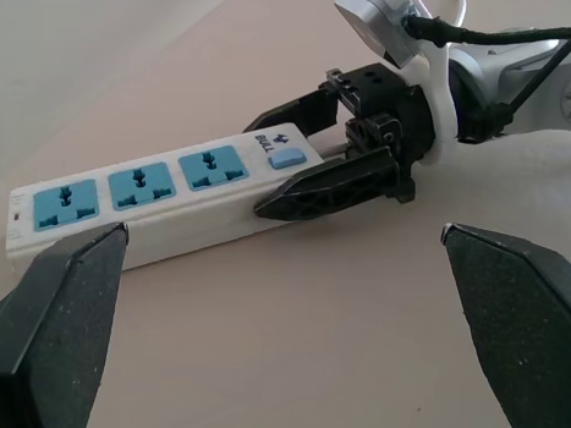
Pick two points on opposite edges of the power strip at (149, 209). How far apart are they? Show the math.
Actual size ≈ 15.5 cm
Edge pixels: (7, 244), (290, 175)
Apparent size = √((290 − 7)² + (244 − 175)²) = 291 px
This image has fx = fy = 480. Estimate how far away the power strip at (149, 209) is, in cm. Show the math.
Depth = focal length × actual size ÷ apparent size = 480 × 15.5 ÷ 291 = 25.6 cm
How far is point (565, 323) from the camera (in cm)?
6.6
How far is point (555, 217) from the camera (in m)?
0.285
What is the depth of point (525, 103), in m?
0.274
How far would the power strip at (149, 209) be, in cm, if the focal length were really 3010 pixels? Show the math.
Depth = focal length × actual size ÷ apparent size = 3010 × 15.5 ÷ 291 = 160.3 cm
